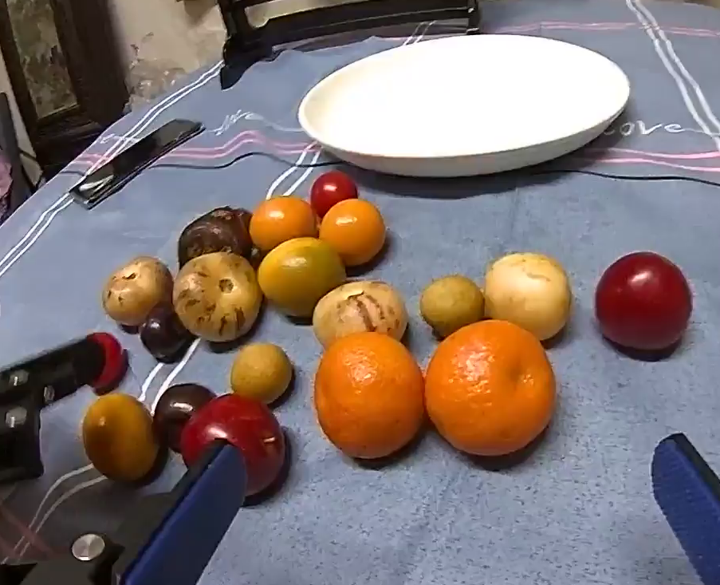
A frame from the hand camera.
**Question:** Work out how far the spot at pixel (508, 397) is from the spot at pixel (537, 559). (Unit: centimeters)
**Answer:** roughly 5.4 centimetres

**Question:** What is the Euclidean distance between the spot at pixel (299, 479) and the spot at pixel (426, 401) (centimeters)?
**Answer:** roughly 6.0 centimetres

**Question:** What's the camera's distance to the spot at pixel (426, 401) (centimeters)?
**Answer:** roughly 15.9 centimetres

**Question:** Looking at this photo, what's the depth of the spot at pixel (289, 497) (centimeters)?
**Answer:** roughly 17.1 centimetres

